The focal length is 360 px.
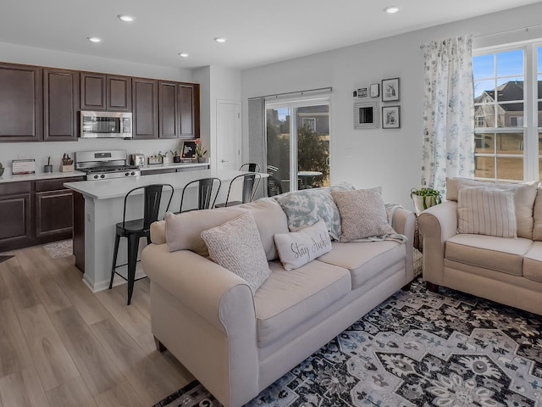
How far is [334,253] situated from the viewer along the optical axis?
2.72 metres

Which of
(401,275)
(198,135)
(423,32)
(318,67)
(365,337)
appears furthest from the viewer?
(198,135)

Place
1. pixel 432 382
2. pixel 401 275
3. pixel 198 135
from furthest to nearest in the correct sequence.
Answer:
1. pixel 198 135
2. pixel 401 275
3. pixel 432 382

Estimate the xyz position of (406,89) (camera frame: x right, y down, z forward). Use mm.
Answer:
(1747, -1464, 4594)

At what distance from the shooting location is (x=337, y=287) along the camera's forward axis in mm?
2264

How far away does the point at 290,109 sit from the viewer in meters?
6.30

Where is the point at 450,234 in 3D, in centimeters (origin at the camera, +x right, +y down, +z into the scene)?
(162, 28, 322)

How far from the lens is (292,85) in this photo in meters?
5.96

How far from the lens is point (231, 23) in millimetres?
4137

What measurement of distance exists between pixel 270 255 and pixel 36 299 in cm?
217

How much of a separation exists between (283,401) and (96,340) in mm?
1415

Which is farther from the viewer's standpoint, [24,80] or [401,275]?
[24,80]

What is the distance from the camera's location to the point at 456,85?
13.3ft

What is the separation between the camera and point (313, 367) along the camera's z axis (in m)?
2.17

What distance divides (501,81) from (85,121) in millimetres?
5485

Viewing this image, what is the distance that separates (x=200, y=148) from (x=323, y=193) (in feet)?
13.2

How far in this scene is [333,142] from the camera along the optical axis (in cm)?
549

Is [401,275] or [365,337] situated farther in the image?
[401,275]

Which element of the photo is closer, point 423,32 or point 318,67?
point 423,32

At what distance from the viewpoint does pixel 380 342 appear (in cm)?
242

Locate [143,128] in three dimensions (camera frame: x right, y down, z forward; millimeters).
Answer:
(-2137, -1257, 5992)

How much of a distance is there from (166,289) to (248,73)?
5538mm

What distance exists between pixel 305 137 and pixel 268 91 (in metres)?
1.10
